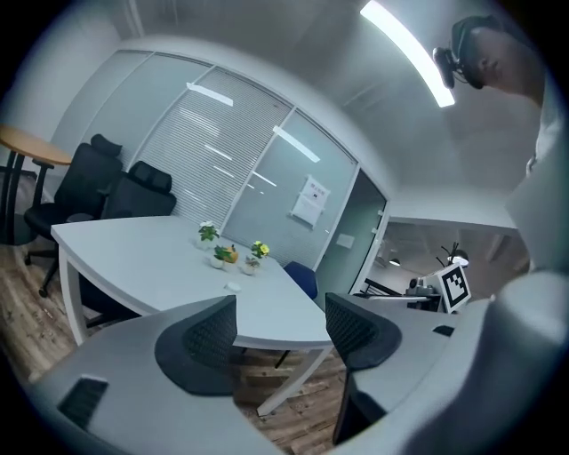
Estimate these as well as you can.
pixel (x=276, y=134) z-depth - 1.220 m.
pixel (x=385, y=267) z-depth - 2.701 m.
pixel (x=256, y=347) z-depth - 0.267 m.
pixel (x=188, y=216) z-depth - 1.036 m.
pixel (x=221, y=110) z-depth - 1.004 m.
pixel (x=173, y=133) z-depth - 0.883 m.
